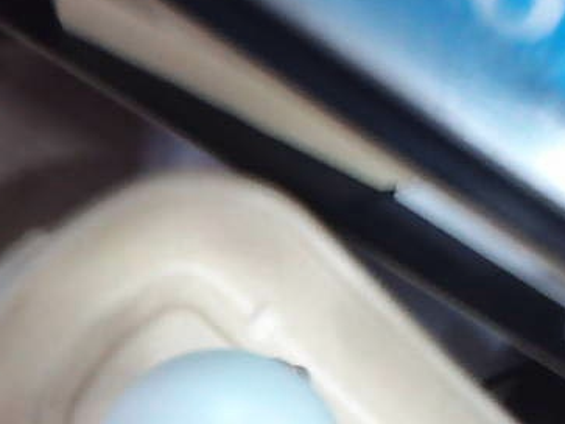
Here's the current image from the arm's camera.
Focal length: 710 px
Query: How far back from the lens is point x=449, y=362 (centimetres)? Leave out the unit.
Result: 18.4
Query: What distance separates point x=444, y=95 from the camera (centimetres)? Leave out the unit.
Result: 11.2
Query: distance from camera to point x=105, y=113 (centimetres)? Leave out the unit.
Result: 21.3
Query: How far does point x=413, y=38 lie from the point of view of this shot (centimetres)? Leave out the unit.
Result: 11.0
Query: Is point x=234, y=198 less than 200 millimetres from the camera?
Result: Yes.
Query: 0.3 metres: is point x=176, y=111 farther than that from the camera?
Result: No.
